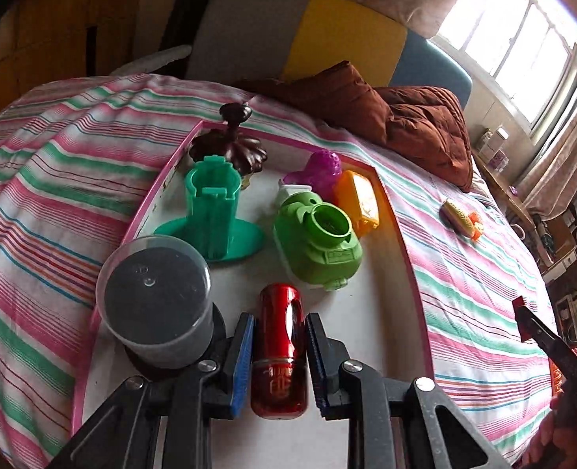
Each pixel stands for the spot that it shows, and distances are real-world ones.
[INFO] point x=231, y=110 to point x=371, y=183 dist: 157 mm
[INFO] point x=179, y=358 distance from viewpoint: 77 mm
[INFO] range delta point x=326, y=358 minus point x=134, y=335: 24 mm
[INFO] point x=337, y=422 z distance from camera: 108 mm
[INFO] 3D dist point x=326, y=358 to point x=179, y=358: 56 mm
[INFO] range offset point x=437, y=222 behind point x=371, y=183: 60 mm
[INFO] point x=231, y=110 depth (from camera): 159 mm
[INFO] point-to-point distance point x=437, y=222–point x=337, y=422: 297 mm
